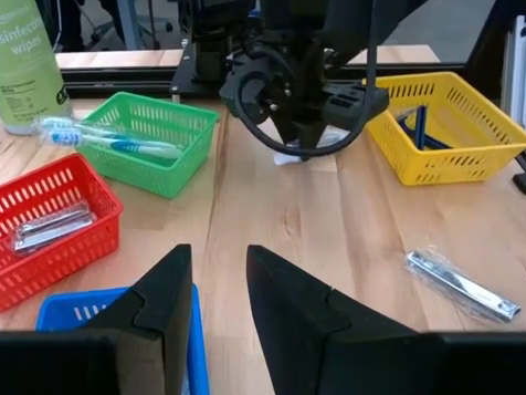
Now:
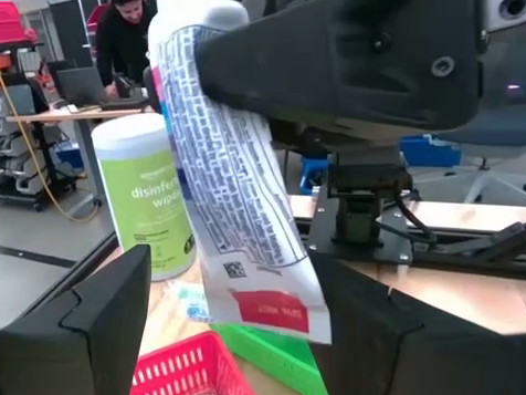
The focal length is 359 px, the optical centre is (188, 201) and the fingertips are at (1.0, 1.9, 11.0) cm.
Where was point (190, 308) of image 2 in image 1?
[55, 133]
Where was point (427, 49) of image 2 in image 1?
out of view
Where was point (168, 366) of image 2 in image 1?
[42, 187]
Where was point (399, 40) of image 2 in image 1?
out of view
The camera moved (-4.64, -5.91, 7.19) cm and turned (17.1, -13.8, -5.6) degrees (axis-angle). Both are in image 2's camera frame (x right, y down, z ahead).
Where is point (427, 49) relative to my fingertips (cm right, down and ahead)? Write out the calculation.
In image 1: out of view, so can't triangulate
Estimated depth ≈ 9.8 cm
Right of the camera = (x - centre x) * depth / focal length = (427 - 188) * 9.8 / 359 = 6.5 cm
Down from the camera = (y - centre y) * depth / focal length = (49 - 201) * 9.8 / 359 = -4.1 cm
From the fingertips = (right, down, depth) - fingertips = (6.5, -4.1, 9.8) - (1.0, 1.9, 11.0) = (5.5, -6.0, -1.2) cm
Between the fingers? no
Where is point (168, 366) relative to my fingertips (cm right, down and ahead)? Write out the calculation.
In image 1: (42, 187)
Lens distortion: small
Corrected for the turn = (42, 187) rotated by (-17.1, 13.8, 5.6) degrees = (130, 284)
Parallax in y = 284 - 366 = -82 px
Pixels from centre = 284 - 201 = 83 px
Depth = (focal length * move down - pixels from centre * move ahead) / parallax = (359 * (-5.91) - 83 * 7.19) / (-82) = (-2121.69 - 596.77) / (-82) = -2718.46 / (-82) = 33.2 cm
Right of the camera = (x - centre x) * depth / focal length = (168 - 188) * 33.2 / 359 = -1.8 cm
Down from the camera = (y - centre y) * depth / focal length = (366 - 201) * 33.2 / 359 = 15.3 cm
From the fingertips = (right, down, depth) - fingertips = (-1.8, 15.3, 33.2) - (1.0, 1.9, 11.0) = (-2.8, 13.4, 22.2) cm
Between the fingers? no
